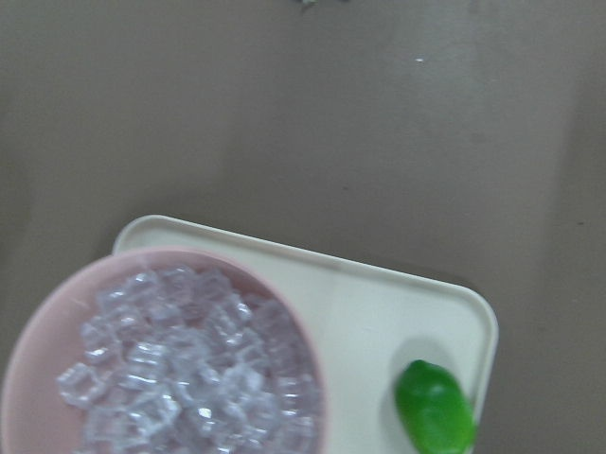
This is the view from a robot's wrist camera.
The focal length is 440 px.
Estimate the distance from the camera to the point at x=297, y=385. Give it in inches.
~11.1 inches

Can you tell how far the point at x=342, y=22 is from the camera? Give it in inches.
~14.6 inches

How far is the point at x=320, y=31 from me, looking through this camera? Give it in inches.
~14.6 inches

the depth at the point at x=502, y=427? Give it in inches.
~13.1 inches

Distance of the point at x=244, y=217 from the lens? Give it in inches.
~14.3 inches

what's the real distance the point at x=507, y=163 to the point at x=297, y=385
Give it in inches.
~9.3 inches

Does the gap between the lens and the point at x=263, y=361 exceed 20 inches?
no

Find the depth of the point at x=507, y=163. Give it in inches.
~13.8 inches

